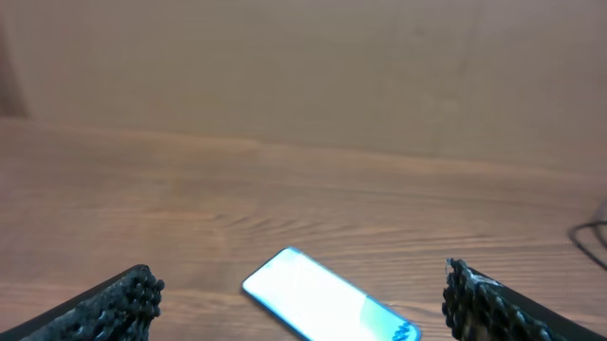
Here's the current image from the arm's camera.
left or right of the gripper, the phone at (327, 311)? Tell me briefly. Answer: Relative to the gripper, the phone at (327, 311) is on the right.
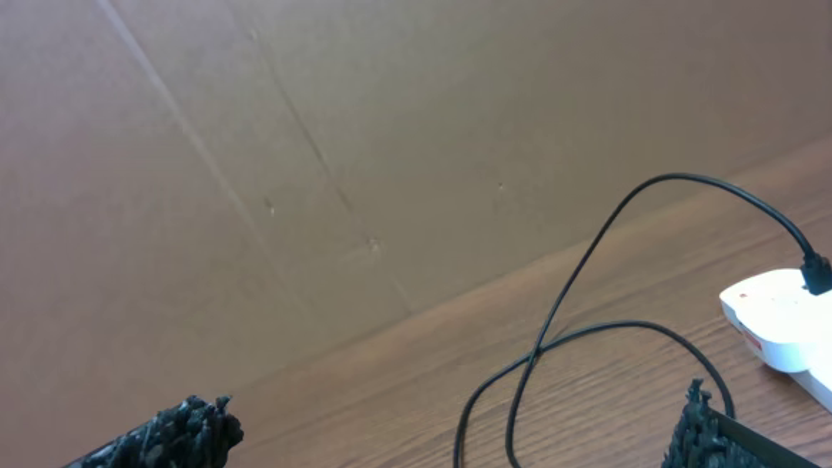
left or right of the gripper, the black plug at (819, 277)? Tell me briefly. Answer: Relative to the gripper, the black plug at (819, 277) is on the right.
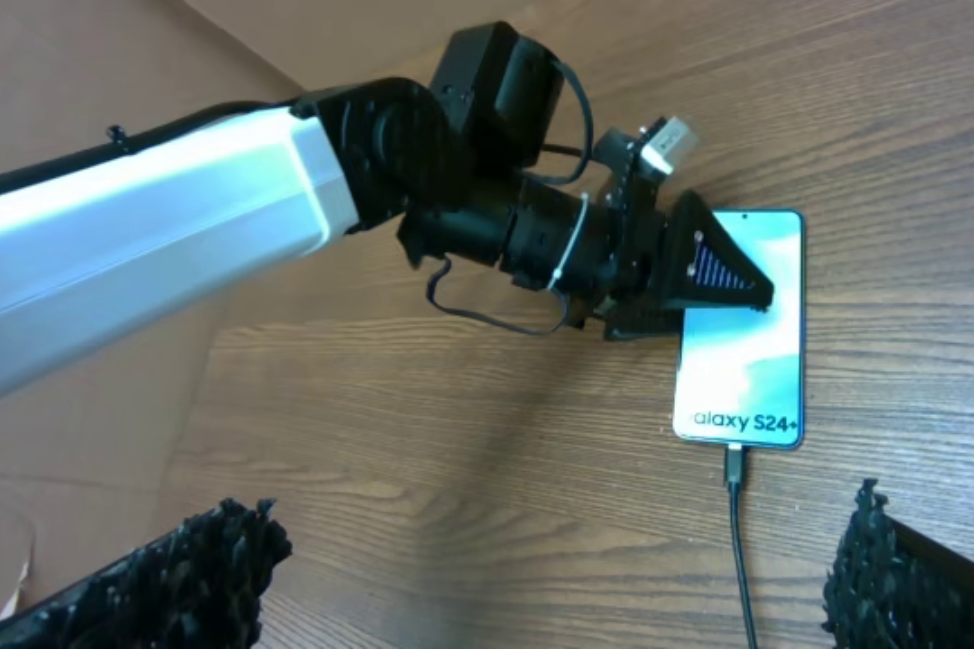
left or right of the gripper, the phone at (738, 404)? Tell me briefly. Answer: Relative to the gripper, the phone at (738, 404) is on the right.
